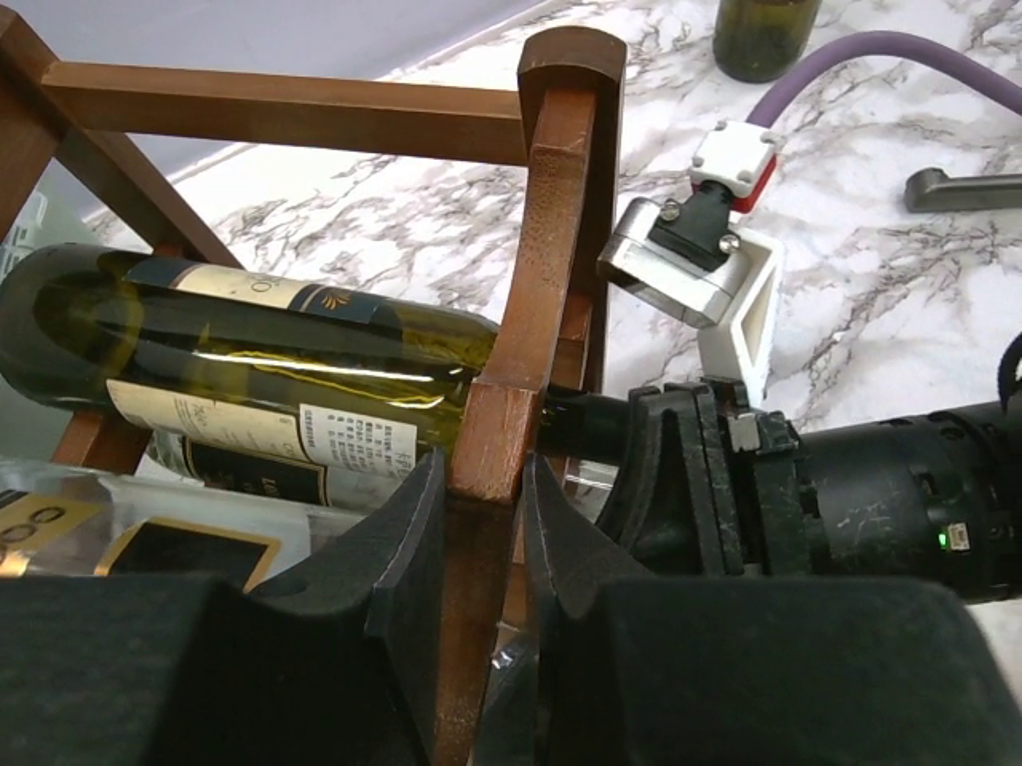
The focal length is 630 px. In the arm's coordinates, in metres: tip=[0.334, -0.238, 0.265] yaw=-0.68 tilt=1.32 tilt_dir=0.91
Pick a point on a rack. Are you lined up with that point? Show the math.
Rack: at (66, 110)
Where the gripper would land if lowered vertically: (487, 469)
Gap right in the picture ≈ -0.161 m
Gap up in the picture ≈ 0.147 m
Picture right, in the arm's axes = (cos(yaw), sin(yaw)) = (cos(-0.68), sin(-0.68)) = (0.778, -0.629)
Picture up, in the arm's axes = (-sin(yaw), cos(yaw)) = (0.629, 0.778)
Move = gap right × picture right + gap up × picture up = -0.161 × (0.778, -0.629) + 0.147 × (0.629, 0.778) = (-0.033, 0.216) m
New position = tip + move = (0.334, -0.238) + (-0.033, 0.216) = (0.301, -0.022) m
Length of the move = √((-0.033)² + 0.216²) = 0.219 m
Lined up (within 0.02 m)? 0.219 ≥ 0.02, so no
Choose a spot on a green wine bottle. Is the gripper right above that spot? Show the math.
Green wine bottle: at (240, 359)
Where the gripper would land if lowered vertically: (487, 469)
Gap right in the picture ≈ -0.104 m
Gap up in the picture ≈ 0.066 m
Picture right, in the arm's axes = (cos(yaw), sin(yaw)) = (cos(-0.68), sin(-0.68)) = (0.778, -0.629)
Picture up, in the arm's axes = (-sin(yaw), cos(yaw)) = (0.629, 0.778)
Move = gap right × picture right + gap up × picture up = -0.104 × (0.778, -0.629) + 0.066 × (0.629, 0.778) = (-0.039, 0.117) m
New position = tip + move = (0.334, -0.238) + (-0.039, 0.117) = (0.295, -0.121) m
Length of the move = √((-0.039)² + 0.117²) = 0.123 m
Lined up (within 0.02 m)? 0.123 ≥ 0.02, so no
